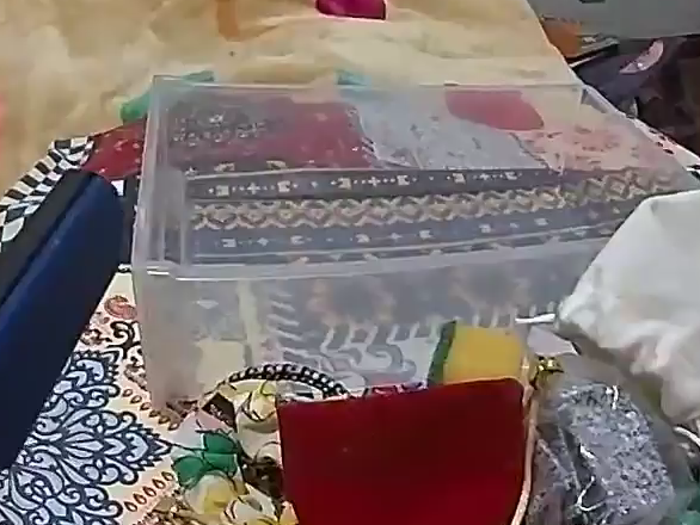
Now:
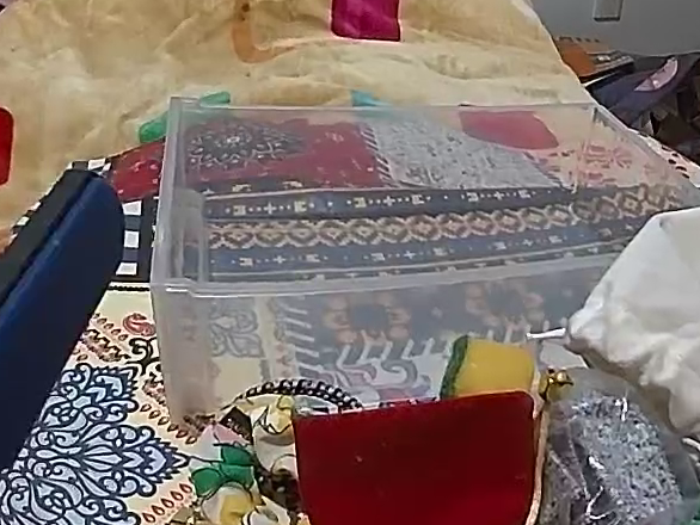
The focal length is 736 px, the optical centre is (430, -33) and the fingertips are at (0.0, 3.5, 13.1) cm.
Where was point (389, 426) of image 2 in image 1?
[375, 414]
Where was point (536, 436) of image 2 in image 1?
[525, 424]
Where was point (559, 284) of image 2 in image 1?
[546, 269]
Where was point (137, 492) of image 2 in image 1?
[119, 480]
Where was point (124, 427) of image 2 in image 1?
[106, 413]
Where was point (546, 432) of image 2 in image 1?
[535, 421]
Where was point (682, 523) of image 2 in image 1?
[675, 514]
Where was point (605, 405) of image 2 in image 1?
[594, 393]
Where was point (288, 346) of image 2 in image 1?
[271, 330]
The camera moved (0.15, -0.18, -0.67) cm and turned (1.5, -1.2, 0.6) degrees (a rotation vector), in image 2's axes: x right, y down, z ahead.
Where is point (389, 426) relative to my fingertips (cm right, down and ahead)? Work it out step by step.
Match in image 1: (375, 414)
Lens distortion: too large to triangulate
Depth: about 19.4 cm
Right of the camera: about -1.3 cm
Down from the camera: about 14.1 cm
From the fingertips = (right, down, depth) - fingertips = (-1.3, 14.1, 19.4) - (0.0, 3.5, 13.1) = (-1.3, 10.6, 6.3) cm
Between the fingers? no
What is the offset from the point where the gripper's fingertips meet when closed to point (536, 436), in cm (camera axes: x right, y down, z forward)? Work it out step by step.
Match in image 1: (525, 424)
Lens distortion: too large to triangulate
Depth: about 20.2 cm
Right of the camera: about 3.5 cm
Down from the camera: about 15.2 cm
From the fingertips = (right, down, depth) - fingertips = (3.5, 15.2, 20.2) - (0.0, 3.5, 13.1) = (3.5, 11.7, 7.1) cm
Between the fingers? no
